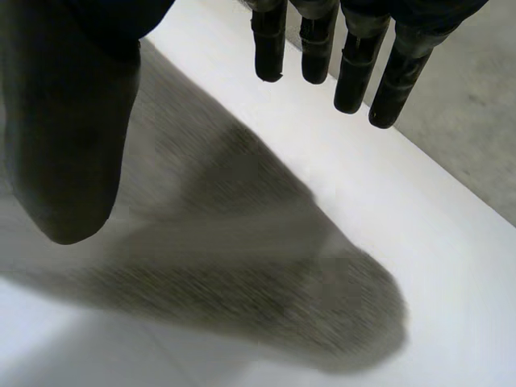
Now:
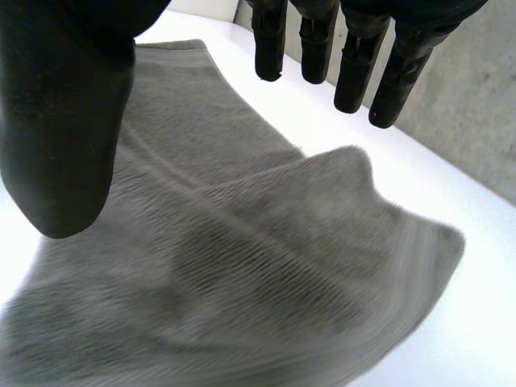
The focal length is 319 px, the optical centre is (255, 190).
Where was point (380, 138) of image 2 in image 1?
[235, 22]
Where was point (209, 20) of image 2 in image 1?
out of view
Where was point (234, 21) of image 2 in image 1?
out of view
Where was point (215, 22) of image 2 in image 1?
out of view
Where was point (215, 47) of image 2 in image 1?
out of view
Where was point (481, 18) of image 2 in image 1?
out of view
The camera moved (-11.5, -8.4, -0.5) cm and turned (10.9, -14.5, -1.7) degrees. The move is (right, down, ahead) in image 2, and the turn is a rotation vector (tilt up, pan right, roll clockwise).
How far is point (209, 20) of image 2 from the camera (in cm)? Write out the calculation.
In image 1: out of view, so can't triangulate
Depth by eye ≈ 85.5 cm
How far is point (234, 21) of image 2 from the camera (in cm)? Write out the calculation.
In image 1: out of view, so can't triangulate
Depth by eye ≈ 93.7 cm
